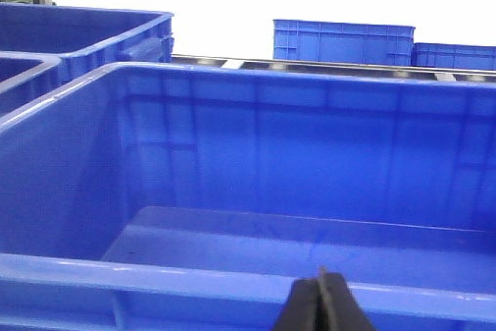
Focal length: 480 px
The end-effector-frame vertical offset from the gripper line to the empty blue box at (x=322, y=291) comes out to 1.2 cm up.
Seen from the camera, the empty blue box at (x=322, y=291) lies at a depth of 10.3 cm.
